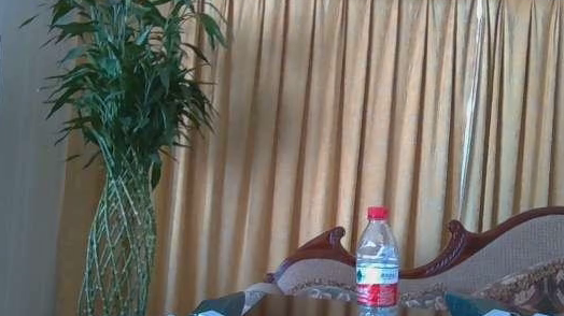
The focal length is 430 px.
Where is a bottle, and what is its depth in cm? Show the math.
Location: (377, 253)
Edges: (356, 271), (398, 271)
Apparent size = 398 - 356 = 42 px
True size: about 6.3 cm
Distance = focal length * true size / apparent size = 430 * 6.3 / 42 = 64.5 cm
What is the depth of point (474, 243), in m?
2.052
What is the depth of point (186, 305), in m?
2.581
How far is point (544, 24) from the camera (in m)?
2.580
